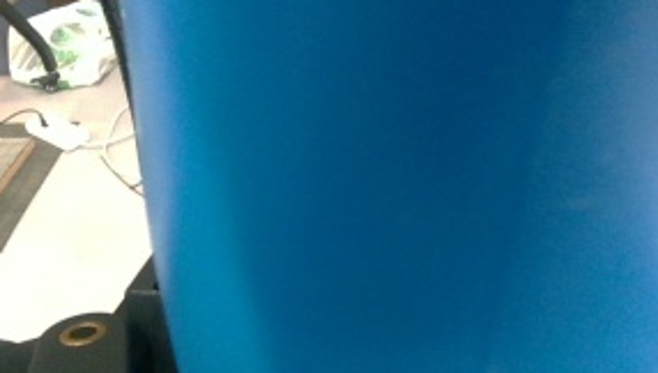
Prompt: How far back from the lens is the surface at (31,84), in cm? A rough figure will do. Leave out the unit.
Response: 213

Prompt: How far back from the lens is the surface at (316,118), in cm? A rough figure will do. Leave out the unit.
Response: 4

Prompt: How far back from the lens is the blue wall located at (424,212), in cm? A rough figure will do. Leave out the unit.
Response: 5

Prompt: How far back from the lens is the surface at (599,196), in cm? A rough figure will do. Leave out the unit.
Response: 5

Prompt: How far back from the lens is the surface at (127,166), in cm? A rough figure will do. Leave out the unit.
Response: 162

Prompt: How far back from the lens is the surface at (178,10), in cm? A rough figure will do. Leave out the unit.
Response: 4

